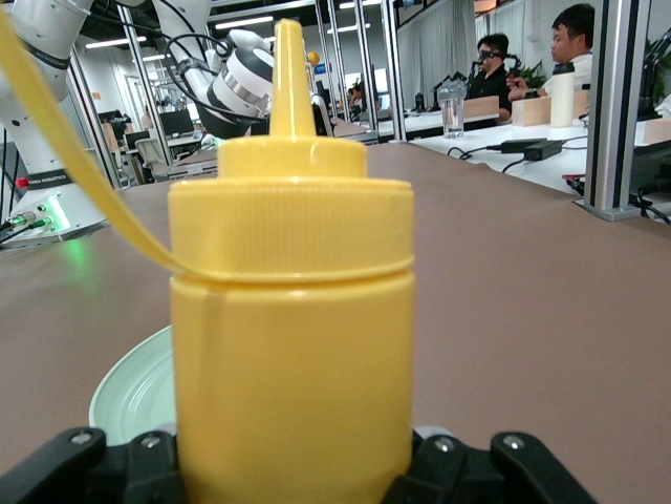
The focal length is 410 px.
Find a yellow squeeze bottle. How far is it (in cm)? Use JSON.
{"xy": [295, 347], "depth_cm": 7.9}
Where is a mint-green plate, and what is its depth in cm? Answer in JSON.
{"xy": [133, 398], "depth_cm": 30.4}
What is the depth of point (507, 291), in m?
0.396
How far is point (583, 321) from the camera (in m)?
0.329
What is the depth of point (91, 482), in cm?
9.6
